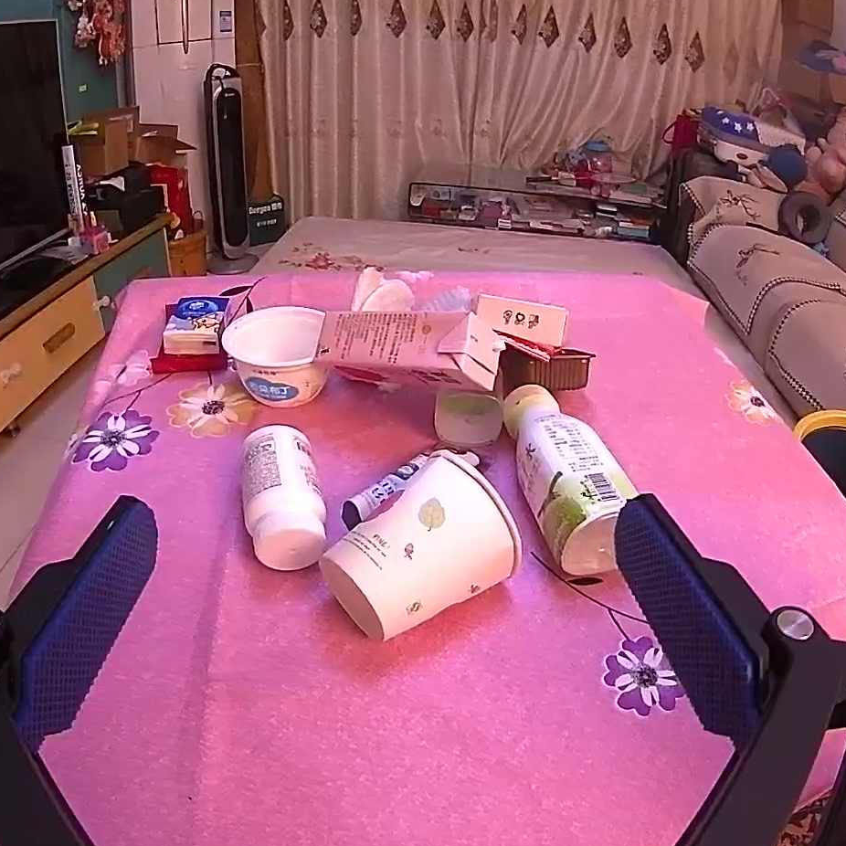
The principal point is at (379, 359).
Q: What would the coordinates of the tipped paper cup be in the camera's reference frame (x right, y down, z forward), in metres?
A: (0.028, 0.110, 0.282)
